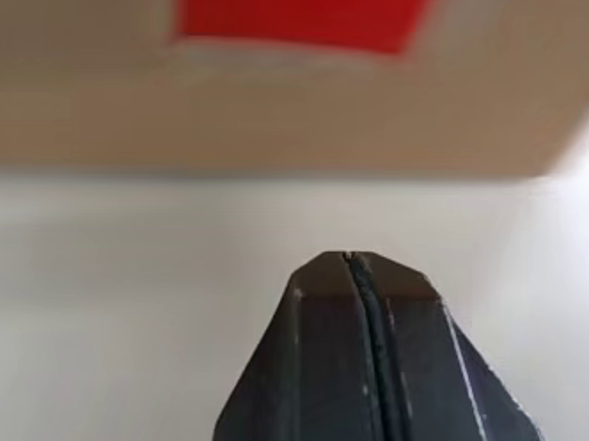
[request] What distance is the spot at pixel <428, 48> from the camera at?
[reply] 132 millimetres
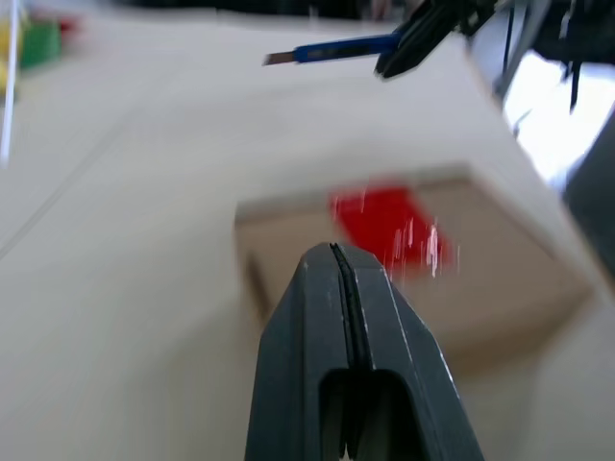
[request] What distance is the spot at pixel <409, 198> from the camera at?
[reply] 225 millimetres
